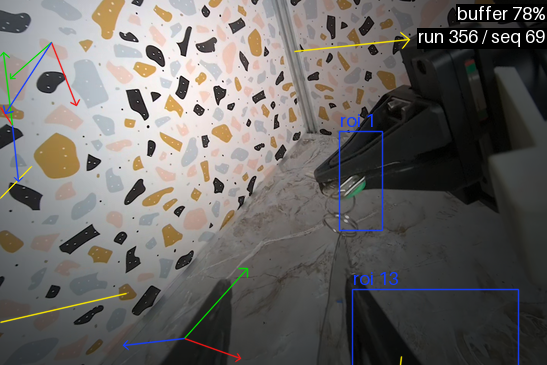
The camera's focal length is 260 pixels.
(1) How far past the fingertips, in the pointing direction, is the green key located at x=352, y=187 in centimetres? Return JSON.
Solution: {"answer_cm": 6.3}
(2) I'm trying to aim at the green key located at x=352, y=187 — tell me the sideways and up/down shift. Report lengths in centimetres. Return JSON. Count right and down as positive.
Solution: {"right_cm": 4.1, "down_cm": -0.1}
